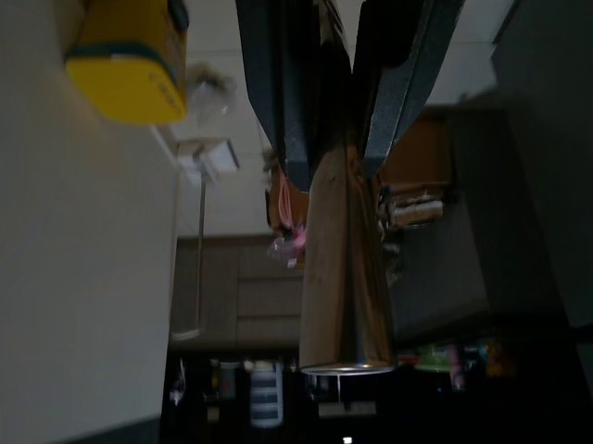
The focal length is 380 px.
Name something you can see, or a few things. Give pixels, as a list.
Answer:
- metal cup (342,267)

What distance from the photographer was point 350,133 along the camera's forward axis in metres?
0.076

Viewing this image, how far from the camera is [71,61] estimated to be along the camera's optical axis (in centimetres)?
84.2

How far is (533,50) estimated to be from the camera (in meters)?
0.927

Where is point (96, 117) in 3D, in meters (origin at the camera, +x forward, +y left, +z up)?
(0.985, 0.527, 0.263)

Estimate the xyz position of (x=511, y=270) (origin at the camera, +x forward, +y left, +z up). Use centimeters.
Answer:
(95.2, -54.7, -13.5)

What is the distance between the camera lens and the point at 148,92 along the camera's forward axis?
2.986 feet

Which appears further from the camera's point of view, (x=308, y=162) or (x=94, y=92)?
(x=94, y=92)

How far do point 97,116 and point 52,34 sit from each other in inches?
8.01

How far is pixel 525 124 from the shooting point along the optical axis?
980 millimetres

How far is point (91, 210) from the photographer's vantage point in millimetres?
958

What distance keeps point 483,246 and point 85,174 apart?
1045 mm

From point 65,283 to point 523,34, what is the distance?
1.282m

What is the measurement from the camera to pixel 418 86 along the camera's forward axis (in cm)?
7.2

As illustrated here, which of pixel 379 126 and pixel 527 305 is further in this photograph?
pixel 527 305

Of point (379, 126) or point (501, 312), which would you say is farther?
point (501, 312)

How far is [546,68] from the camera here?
0.890 meters

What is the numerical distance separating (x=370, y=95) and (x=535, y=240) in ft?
3.598
